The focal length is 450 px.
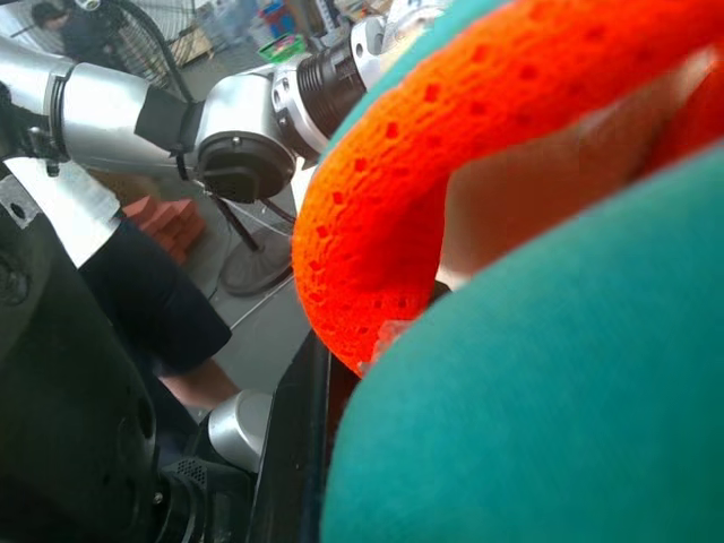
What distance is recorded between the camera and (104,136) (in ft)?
0.933

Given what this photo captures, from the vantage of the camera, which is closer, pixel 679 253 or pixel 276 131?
pixel 679 253

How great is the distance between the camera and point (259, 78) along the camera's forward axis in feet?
0.931

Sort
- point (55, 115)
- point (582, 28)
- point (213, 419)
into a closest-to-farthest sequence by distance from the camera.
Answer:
point (582, 28) → point (55, 115) → point (213, 419)

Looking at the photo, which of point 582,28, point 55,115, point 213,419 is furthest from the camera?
point 213,419

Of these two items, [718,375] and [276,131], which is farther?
[276,131]

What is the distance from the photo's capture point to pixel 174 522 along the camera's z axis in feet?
1.064

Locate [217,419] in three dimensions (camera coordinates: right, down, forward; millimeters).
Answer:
(-140, 150, 451)

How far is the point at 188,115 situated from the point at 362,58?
0.420 feet

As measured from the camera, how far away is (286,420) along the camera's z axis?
63 mm

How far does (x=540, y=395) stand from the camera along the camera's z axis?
5.3 centimetres

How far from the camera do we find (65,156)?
0.294 m

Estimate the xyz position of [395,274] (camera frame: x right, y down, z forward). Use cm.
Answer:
(0.6, 0.0, 6.5)

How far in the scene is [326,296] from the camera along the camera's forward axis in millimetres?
65

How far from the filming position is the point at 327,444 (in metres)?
0.061

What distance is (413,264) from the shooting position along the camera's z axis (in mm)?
65

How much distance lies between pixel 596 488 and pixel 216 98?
0.962 ft

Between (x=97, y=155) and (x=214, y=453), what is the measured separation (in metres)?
0.294

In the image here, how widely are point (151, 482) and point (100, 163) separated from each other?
0.225 meters

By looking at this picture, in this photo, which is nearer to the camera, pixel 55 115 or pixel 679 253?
pixel 679 253

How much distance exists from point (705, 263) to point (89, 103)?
325mm

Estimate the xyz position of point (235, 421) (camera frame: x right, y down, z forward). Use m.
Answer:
(-0.118, 0.148, 0.437)
